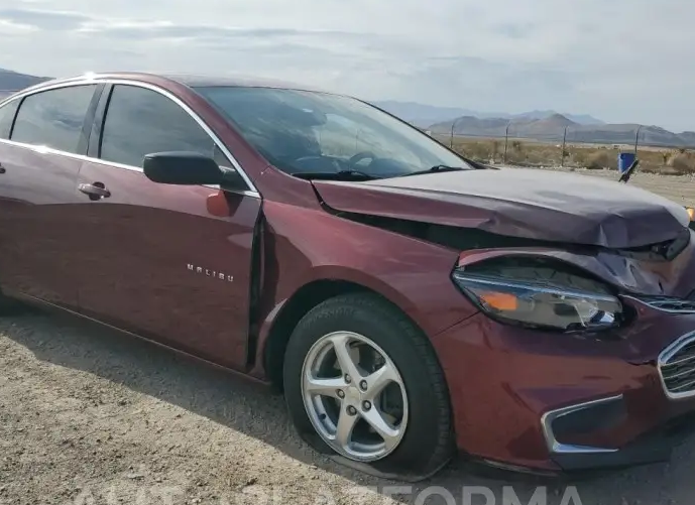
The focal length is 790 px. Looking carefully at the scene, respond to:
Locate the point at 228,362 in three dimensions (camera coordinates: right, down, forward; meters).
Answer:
(-0.54, 0.50, 3.57)

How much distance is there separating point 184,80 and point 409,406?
2.13 meters

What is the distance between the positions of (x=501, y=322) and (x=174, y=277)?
5.43 feet

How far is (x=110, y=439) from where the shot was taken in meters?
3.42

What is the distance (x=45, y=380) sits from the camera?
13.4ft

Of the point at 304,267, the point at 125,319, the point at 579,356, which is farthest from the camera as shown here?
the point at 125,319

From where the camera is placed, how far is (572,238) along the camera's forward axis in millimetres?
2809

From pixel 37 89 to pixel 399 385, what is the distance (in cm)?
321

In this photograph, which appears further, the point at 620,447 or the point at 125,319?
the point at 125,319

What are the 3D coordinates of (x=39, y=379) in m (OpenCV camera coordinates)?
(-1.61, 0.67, 4.10)

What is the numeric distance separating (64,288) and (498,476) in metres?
2.57

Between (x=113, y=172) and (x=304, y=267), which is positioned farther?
(x=113, y=172)

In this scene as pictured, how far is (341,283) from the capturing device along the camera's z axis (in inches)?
125

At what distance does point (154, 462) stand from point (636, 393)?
1.89 m

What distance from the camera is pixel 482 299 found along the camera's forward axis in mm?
2770

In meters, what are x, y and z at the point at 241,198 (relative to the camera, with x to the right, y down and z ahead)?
(-0.46, -0.24, 3.45)

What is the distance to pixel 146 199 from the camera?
12.4 ft

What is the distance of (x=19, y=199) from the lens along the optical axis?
4.50 m

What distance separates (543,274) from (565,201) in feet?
1.35

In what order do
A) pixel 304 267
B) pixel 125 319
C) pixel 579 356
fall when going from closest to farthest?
pixel 579 356
pixel 304 267
pixel 125 319

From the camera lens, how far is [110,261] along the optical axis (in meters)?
3.99

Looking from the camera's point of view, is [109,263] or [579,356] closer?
[579,356]

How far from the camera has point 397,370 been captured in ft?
9.69
